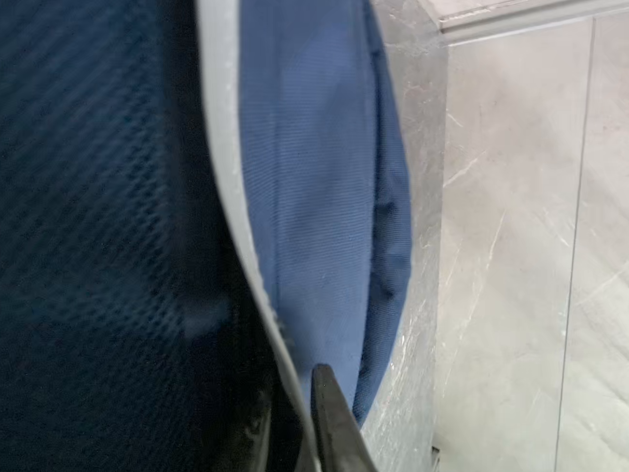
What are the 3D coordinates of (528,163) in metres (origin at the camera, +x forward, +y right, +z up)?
(0.533, 0.340, 0.110)

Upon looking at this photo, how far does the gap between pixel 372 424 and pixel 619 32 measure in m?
0.574

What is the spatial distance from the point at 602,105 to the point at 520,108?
9.7 cm

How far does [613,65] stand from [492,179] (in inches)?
8.01

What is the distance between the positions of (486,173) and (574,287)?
0.674ft

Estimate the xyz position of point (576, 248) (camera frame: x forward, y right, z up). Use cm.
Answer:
(52.3, 39.5, -1.4)

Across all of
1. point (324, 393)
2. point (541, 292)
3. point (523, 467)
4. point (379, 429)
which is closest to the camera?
point (324, 393)

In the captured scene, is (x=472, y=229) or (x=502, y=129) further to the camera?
(x=472, y=229)

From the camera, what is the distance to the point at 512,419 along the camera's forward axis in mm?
619

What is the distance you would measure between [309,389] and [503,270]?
0.590 m

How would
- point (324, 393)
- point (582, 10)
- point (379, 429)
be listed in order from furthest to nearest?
point (582, 10) → point (379, 429) → point (324, 393)

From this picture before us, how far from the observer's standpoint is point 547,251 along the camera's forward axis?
0.543 metres

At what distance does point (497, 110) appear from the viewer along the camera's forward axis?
1.769 ft

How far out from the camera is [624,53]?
45.0 cm

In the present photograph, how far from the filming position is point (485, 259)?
593 mm

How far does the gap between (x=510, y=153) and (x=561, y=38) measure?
164 mm

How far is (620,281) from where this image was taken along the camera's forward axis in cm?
50.5

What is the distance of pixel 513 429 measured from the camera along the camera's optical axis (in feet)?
2.039

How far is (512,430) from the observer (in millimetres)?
623

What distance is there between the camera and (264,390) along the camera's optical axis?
0.266 ft

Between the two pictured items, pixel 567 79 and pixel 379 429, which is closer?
pixel 379 429

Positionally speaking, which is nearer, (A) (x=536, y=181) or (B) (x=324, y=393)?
(B) (x=324, y=393)

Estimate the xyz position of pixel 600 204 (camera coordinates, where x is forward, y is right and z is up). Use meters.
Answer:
(0.498, 0.415, 0.045)
